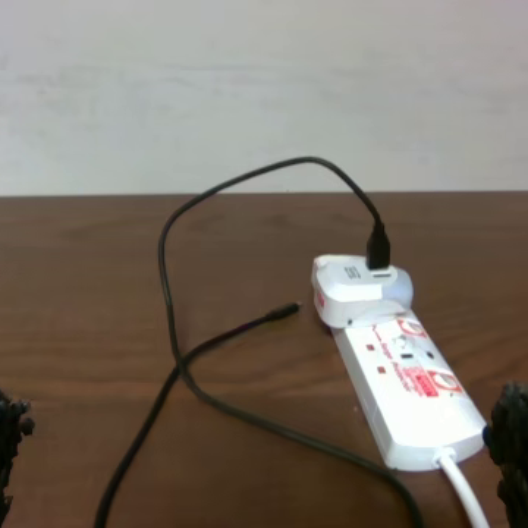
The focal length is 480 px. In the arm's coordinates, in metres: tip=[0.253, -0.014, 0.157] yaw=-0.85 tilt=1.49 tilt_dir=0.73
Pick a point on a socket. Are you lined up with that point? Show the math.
Socket: pixel (412, 385)
Going straight down, the gripper lands: below the image
Gap right in the image ≈ 0.104 m
Gap up in the image ≈ 0.158 m
Image right, in the arm's axes = (cos(yaw), sin(yaw)) = (cos(-0.85), sin(-0.85)) = (0.660, -0.751)
Image up, in the arm's axes = (-sin(yaw), cos(yaw)) = (0.751, 0.660)
Move = gap right * image right + gap up * image up = 0.104 * (0.660, -0.751) + 0.158 * (0.751, 0.660) = (0.187, 0.026) m
Target = tip + move = (0.253, -0.014) + (0.187, 0.026) = (0.440, 0.012) m
Distance to move = sqrt(0.187^2 + 0.026^2) = 0.189 m
Lined up (within 0.02 m)? 0.189 >= 0.02, so no
